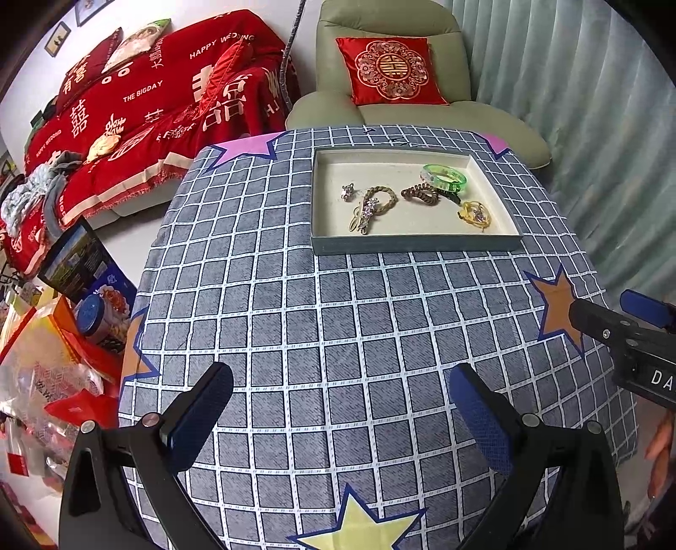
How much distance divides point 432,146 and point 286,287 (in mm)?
421

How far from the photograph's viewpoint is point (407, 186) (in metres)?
0.382

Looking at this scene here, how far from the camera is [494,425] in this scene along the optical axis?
0.066 metres

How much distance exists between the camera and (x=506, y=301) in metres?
0.279

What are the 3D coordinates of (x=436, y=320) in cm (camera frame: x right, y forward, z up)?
(10.4, 27.0, -3.4)

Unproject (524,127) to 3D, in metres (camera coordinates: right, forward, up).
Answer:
(0.726, 0.693, 0.644)

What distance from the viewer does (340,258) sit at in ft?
1.035

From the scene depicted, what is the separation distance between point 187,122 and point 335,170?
34.49 inches

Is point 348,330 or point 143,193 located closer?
point 348,330

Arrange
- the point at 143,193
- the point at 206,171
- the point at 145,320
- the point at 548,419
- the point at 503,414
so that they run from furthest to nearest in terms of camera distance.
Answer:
the point at 143,193 → the point at 206,171 → the point at 145,320 → the point at 548,419 → the point at 503,414

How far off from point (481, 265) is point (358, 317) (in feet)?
0.591

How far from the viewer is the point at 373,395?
0.235 m

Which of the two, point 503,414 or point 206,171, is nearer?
point 503,414

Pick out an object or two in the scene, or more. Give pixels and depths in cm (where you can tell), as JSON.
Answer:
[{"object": "green bangle", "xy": [444, 176]}, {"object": "shallow tray", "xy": [414, 246], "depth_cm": 30.6}]

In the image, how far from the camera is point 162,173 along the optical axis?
815mm

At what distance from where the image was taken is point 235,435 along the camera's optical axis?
0.701 feet

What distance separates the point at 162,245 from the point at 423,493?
1.546 ft

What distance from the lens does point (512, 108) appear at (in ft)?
2.634
